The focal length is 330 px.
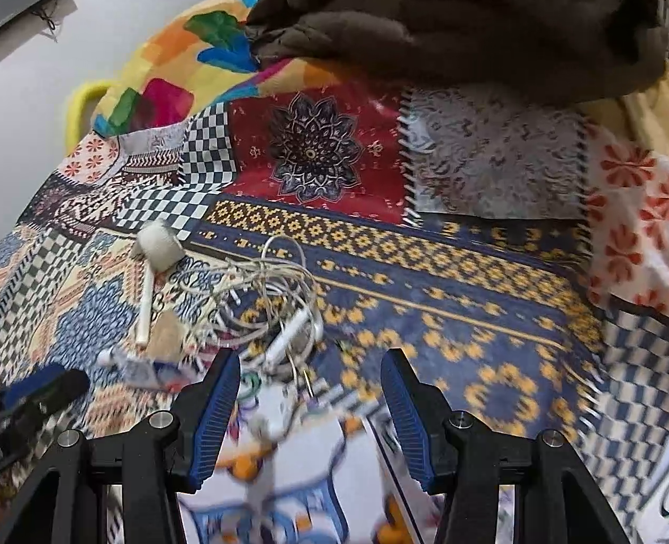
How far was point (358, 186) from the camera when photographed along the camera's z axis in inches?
11.75

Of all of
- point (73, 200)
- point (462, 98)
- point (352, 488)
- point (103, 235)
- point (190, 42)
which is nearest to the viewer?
point (352, 488)

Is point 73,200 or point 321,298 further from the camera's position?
point 73,200

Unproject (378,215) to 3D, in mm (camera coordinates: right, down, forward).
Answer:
(39, -49, 282)

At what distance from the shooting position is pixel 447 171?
0.800 ft

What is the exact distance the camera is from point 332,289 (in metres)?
0.20

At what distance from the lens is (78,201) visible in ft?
1.27

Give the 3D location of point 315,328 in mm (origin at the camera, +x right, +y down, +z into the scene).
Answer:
(-10, 31, 177)

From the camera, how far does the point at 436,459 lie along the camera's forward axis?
0.06 meters

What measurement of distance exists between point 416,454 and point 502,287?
0.14 m

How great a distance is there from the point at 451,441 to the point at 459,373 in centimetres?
9.6

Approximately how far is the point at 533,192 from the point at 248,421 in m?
0.26

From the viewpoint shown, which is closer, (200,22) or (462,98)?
(462,98)

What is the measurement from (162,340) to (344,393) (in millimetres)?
134

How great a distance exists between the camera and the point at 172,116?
446 mm

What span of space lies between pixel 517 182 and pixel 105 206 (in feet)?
1.50

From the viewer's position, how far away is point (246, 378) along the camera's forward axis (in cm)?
18.0

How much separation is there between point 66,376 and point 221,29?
689 millimetres

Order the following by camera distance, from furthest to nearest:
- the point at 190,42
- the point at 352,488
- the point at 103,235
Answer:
the point at 190,42, the point at 103,235, the point at 352,488

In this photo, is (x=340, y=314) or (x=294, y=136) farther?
(x=294, y=136)

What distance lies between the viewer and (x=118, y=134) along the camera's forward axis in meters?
0.50

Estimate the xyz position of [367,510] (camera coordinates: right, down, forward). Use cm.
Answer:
(1.9, 11.6, 12.8)

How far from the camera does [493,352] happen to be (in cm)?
16.1
